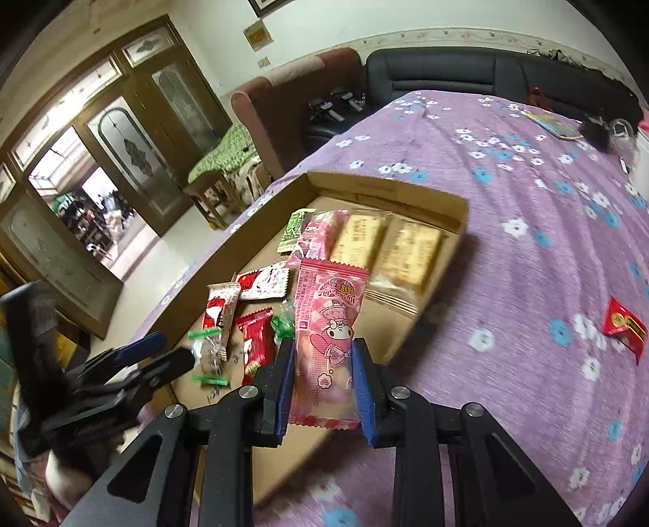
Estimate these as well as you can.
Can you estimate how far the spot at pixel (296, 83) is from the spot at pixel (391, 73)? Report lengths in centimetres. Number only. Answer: 57.1
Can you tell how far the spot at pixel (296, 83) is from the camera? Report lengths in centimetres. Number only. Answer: 101.8
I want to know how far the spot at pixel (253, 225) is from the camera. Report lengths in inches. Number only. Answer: 10.7
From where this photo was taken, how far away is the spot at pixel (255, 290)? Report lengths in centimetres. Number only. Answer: 23.0
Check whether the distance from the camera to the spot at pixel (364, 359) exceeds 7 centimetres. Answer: yes
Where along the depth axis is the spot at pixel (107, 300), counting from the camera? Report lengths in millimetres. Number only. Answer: 1995
